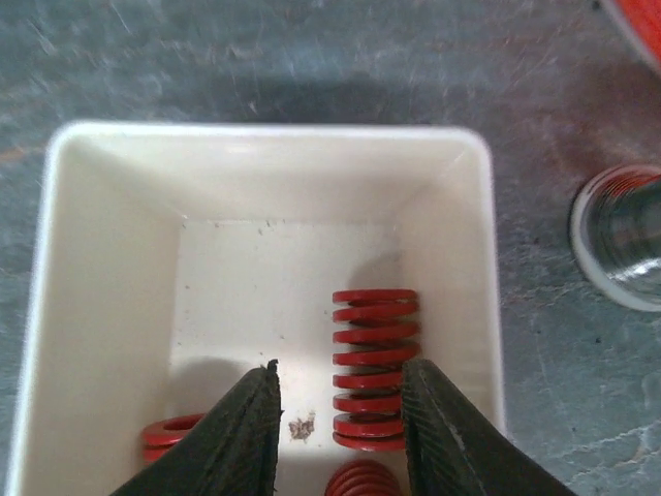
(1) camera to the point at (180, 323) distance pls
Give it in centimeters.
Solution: Around 15.6 cm.
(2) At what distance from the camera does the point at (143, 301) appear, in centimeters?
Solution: Roughly 13.4 cm from the viewpoint.
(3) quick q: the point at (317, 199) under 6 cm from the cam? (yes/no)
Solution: no
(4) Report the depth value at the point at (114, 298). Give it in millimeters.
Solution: Its depth is about 117 mm.
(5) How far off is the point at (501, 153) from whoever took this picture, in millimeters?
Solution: About 176 mm from the camera.
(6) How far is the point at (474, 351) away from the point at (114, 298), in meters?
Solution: Close to 0.102 m.
